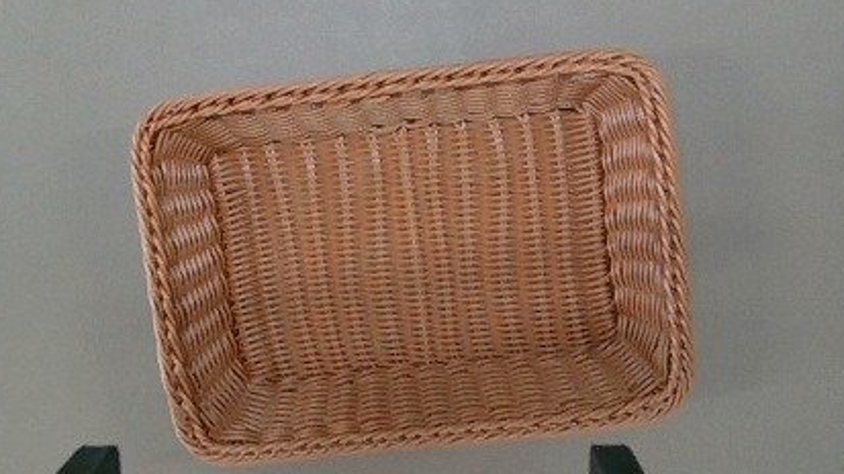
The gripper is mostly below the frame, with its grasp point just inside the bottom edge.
how much to nudge the hand left or right for the brown basket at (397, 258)
right: 0.3 cm
Compute the distance along the gripper's forward axis from the finger tips to the brown basket.
[a] 21.8 cm
[b] 73.0 cm
[c] 39.9 cm
c
